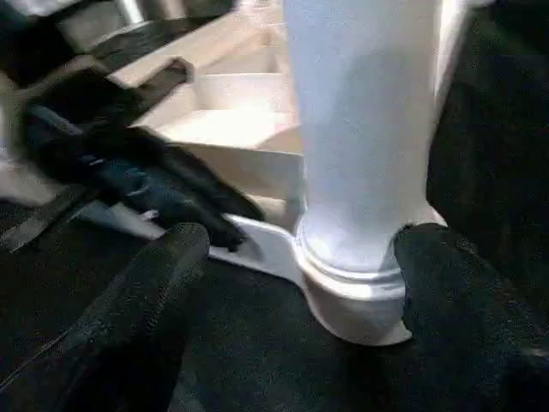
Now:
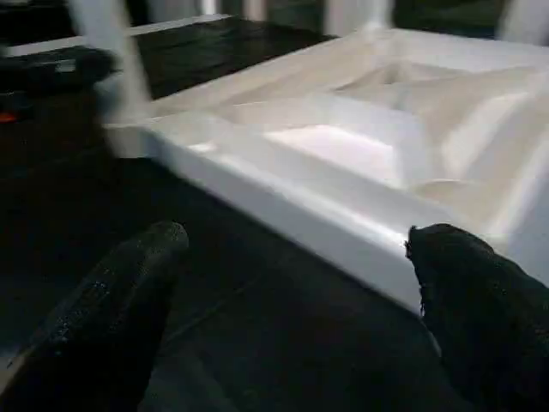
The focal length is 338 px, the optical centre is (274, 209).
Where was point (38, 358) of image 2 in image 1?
on the gripper
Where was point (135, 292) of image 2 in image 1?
on the gripper
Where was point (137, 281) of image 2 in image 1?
on the gripper
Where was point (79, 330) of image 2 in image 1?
on the gripper
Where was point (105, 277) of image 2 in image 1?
on the gripper
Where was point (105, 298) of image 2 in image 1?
on the gripper
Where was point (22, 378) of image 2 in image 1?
on the gripper
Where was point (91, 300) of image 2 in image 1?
on the gripper
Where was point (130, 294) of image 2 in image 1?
on the gripper
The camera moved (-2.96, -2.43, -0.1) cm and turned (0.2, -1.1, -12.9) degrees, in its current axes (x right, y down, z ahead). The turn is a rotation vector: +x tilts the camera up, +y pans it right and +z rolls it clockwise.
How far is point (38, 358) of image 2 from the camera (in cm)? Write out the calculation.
In image 1: it moves with the camera, so can't triangulate
Estimated depth ≈ 5.7 cm
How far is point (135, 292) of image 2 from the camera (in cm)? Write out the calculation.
In image 1: it moves with the camera, so can't triangulate
Estimated depth ≈ 7.3 cm
